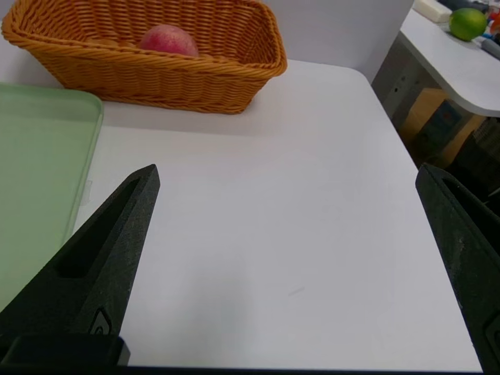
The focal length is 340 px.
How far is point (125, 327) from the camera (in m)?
0.255
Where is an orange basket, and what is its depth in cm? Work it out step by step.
Pixel: (211, 82)
Edges: (34, 56), (285, 56)
Size in the image = 285 − 34 = 251 px
Actual size ≈ 26.7 cm
Depth = focal length × actual size / size in the image = 340 × 26.7 / 251 = 36.2 cm
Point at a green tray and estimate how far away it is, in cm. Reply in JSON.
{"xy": [10, 134], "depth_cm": 34.7}
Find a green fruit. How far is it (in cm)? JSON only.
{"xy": [466, 20], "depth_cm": 77.0}
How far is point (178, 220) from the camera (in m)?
0.325
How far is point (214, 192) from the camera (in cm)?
35.6
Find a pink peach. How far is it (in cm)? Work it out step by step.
Pixel: (165, 38)
Edges: (144, 35), (194, 42)
Size in the image = √((194 − 144)² + (42 − 35)²) = 50 px
Actual size ≈ 5.7 cm
Depth = focal length × actual size / size in the image = 340 × 5.7 / 50 = 38.8 cm
